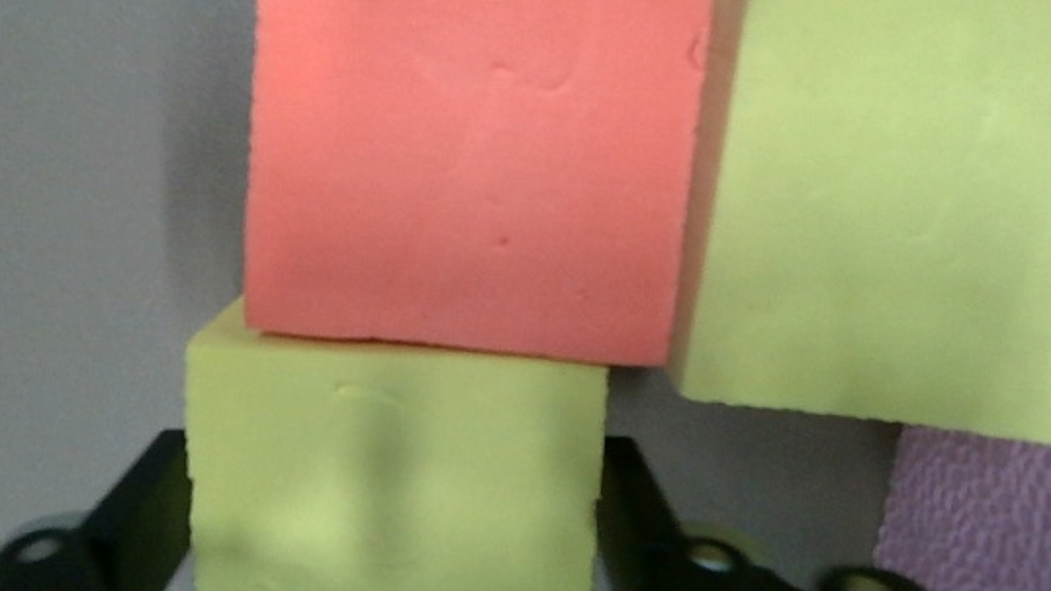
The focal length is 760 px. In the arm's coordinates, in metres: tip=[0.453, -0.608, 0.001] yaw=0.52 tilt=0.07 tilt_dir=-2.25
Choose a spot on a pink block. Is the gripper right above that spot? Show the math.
Pink block: pixel (979, 543)
Going straight down, the gripper lands at: (398, 482)
Offset right in the image ≈ 0.110 m
Offset up in the image ≈ -0.001 m
Image right, in the arm's axes = (cos(yaw), sin(yaw)) = (cos(0.52), sin(0.52)) = (0.868, 0.497)
Image up, in the arm's axes = (-sin(yaw), cos(yaw)) = (-0.497, 0.868)
Move = offset right × image right + offset up × image up = 0.110 × (0.868, 0.497) + (-0.001) × (-0.497, 0.868) = (0.096, 0.054) m
Goal = tip + move = (0.453, -0.608) + (0.096, 0.054) = (0.549, -0.554) m
Length of the move = √(0.096² + 0.054²) = 0.110 m
Lined up (within 0.02 m)? 0.110 ≥ 0.02, so no
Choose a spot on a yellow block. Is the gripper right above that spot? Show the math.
Yellow block: pixel (392, 503)
Going straight down, the gripper lands at: (398, 482)
Offset right in the image ≈ 0.006 m
Offset up in the image ≈ 0.021 m (as if seen from straight overhead; perspective puts the point's pixel below the landing spot)
Image right, in the arm's axes = (cos(yaw), sin(yaw)) = (cos(0.52), sin(0.52)) = (0.868, 0.497)
Image up, in the arm's axes = (-sin(yaw), cos(yaw)) = (-0.497, 0.868)
Move = offset right × image right + offset up × image up = 0.006 × (0.868, 0.497) + 0.021 × (-0.497, 0.868) = (-0.005, 0.021) m
Goal = tip + move = (0.453, -0.608) + (-0.005, 0.021) = (0.448, -0.587) m
Length of the move = √((-0.005)² + 0.021²) = 0.022 m
Lined up (within 0.02 m)? 0.022 ≥ 0.02, so no
